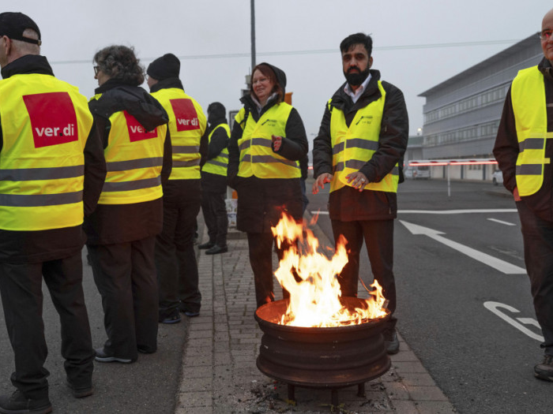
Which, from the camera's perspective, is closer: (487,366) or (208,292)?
(487,366)

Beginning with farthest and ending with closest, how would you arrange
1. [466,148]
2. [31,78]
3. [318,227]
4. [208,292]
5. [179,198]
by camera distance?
[466,148], [318,227], [208,292], [179,198], [31,78]

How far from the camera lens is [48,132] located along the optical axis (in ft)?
10.3

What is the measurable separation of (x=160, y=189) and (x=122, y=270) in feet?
2.27

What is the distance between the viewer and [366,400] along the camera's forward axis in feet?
10.6

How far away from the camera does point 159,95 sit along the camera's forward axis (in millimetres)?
4807

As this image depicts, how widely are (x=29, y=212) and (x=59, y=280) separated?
1.54 ft

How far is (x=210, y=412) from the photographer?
317 cm

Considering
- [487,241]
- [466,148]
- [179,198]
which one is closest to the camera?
[179,198]

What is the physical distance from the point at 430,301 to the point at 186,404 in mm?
3345

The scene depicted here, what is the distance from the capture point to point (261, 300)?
4.87 meters

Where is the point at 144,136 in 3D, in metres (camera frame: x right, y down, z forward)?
(-0.93, -0.50, 4.06)

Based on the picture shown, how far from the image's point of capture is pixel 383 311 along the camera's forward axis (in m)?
3.43

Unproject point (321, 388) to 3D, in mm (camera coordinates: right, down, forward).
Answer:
(238, 954, 3056)

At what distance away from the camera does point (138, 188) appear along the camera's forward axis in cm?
404

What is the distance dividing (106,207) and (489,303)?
3887 millimetres

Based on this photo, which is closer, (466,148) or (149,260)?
(149,260)

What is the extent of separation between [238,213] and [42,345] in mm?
2016

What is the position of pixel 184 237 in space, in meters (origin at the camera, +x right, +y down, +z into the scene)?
(-0.81, 0.27, 5.06)

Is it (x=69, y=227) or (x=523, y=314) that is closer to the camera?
(x=69, y=227)

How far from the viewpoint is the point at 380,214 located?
4077 mm

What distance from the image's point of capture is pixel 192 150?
502 centimetres

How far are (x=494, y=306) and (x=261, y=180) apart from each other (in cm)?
269
